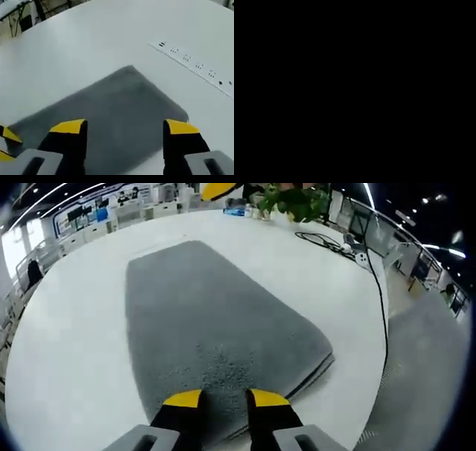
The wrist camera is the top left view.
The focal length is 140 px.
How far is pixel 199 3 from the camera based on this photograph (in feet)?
1.83

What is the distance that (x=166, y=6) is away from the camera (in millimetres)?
537

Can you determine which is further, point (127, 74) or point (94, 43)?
point (94, 43)

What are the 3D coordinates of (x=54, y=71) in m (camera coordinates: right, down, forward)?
(-0.169, -0.038, 0.357)

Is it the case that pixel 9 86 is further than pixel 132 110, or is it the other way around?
pixel 9 86

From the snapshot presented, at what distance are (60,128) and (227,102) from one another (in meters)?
0.34

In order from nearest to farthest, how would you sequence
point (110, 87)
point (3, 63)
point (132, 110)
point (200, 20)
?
point (132, 110), point (110, 87), point (3, 63), point (200, 20)

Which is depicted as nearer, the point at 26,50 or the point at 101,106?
the point at 101,106

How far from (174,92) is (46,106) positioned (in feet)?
0.94

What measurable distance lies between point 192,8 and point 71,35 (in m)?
0.56

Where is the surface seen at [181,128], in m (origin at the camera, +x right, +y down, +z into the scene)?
(0.045, 0.032, 0.092)

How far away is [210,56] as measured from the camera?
34.2cm

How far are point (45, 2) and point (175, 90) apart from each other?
374.8cm

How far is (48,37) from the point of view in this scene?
0.46 m

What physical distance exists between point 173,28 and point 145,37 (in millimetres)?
118

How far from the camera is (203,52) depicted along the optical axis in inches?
13.83

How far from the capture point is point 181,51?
36.2cm

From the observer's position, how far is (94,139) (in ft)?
0.83

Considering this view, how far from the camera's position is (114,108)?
287 millimetres

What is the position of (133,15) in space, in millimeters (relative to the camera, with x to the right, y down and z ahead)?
(66, -280, 497)

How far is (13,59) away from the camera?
0.40 metres

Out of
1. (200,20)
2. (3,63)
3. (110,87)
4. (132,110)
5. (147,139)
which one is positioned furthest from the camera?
(200,20)

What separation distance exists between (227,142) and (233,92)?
13.3cm
